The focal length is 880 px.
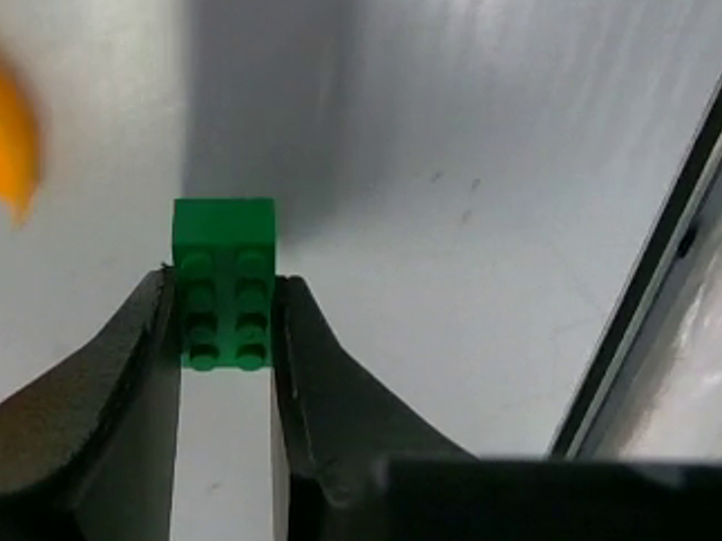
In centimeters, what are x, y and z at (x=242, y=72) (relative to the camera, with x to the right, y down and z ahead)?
(-1.9, -3.2, 13.9)

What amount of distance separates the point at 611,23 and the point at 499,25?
0.02 meters

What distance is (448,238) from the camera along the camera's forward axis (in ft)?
0.55

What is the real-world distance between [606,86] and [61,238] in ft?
0.33

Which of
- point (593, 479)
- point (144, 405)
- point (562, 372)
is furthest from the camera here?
point (562, 372)

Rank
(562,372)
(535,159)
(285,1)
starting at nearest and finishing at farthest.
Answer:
(285,1) < (535,159) < (562,372)

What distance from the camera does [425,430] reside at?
0.276ft

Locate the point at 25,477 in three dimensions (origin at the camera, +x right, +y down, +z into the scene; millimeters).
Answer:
(-25, 15, 64)

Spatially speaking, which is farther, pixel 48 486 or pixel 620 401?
pixel 620 401

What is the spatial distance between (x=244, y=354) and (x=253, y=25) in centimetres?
5.3

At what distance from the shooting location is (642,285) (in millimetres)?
176

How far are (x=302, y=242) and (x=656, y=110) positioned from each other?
0.07m

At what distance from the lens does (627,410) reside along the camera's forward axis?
20.1cm

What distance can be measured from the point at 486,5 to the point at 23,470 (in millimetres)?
97

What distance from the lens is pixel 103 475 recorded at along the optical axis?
0.07 meters

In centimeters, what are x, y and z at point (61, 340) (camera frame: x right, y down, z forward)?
(-6.4, 1.5, 18.4)

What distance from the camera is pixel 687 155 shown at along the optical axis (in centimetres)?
15.4

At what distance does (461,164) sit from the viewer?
0.15m

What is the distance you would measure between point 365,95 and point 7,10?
5.9cm

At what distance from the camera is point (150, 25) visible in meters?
0.13

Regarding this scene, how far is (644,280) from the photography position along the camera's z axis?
17.6 centimetres

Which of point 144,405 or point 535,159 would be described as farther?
point 535,159
